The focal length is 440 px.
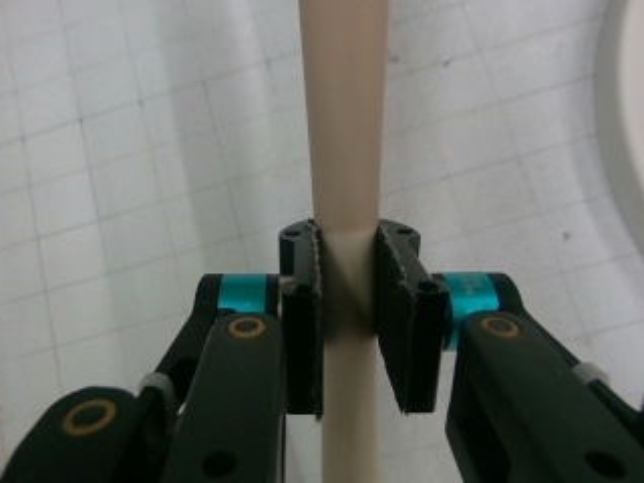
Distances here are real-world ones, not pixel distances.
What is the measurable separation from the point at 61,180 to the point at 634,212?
0.188m

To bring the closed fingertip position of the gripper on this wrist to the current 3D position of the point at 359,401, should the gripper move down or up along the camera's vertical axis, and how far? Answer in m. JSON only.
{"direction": "down", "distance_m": 0.032}

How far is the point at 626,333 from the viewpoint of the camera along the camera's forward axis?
133mm

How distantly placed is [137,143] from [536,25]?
0.142 metres

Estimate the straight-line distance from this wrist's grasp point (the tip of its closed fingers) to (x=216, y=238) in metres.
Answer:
0.050

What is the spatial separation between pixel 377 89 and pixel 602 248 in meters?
0.098

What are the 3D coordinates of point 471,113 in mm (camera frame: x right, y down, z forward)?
(49, -42, 146)

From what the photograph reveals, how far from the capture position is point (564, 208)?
0.458 ft

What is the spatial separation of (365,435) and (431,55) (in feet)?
0.399

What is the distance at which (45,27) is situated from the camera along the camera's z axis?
0.533 feet

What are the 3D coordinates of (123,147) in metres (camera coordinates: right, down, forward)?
(-0.071, -0.033, 0.152)

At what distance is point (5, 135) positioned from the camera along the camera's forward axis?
15.6 centimetres

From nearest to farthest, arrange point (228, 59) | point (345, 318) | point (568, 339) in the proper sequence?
point (345, 318)
point (568, 339)
point (228, 59)

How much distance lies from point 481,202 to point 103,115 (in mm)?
135

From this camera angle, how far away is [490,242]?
139 mm

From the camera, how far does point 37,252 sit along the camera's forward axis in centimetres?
14.8

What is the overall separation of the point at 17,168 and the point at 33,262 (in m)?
0.037

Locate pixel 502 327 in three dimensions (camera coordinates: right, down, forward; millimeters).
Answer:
(29, 14, 72)

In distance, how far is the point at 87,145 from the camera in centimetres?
15.3

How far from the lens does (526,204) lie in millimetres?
141

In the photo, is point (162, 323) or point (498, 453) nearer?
point (498, 453)

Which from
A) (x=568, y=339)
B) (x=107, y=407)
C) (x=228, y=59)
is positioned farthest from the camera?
(x=228, y=59)

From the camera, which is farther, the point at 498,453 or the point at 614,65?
the point at 614,65

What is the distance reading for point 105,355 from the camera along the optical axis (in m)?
0.141

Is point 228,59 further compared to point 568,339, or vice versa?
point 228,59

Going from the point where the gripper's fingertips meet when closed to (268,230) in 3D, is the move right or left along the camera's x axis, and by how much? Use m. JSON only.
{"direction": "left", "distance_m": 0.021}

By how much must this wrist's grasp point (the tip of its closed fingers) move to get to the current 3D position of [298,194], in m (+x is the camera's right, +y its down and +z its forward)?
(-0.011, -0.022, 0.033)
